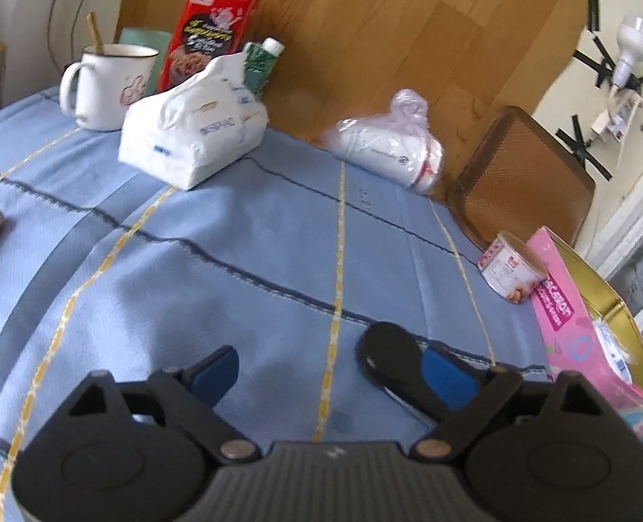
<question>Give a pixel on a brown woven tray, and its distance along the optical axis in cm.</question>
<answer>(523, 177), 52.5 centimeters</answer>
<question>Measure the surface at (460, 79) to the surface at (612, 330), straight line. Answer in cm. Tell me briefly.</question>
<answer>57.1 centimeters</answer>
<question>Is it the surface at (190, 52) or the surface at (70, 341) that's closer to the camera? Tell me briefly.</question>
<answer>The surface at (70, 341), it seems.</answer>
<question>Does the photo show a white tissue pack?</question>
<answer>yes</answer>
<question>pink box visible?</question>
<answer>yes</answer>
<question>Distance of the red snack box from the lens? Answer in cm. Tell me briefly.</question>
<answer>About 32.2 centimeters.</answer>
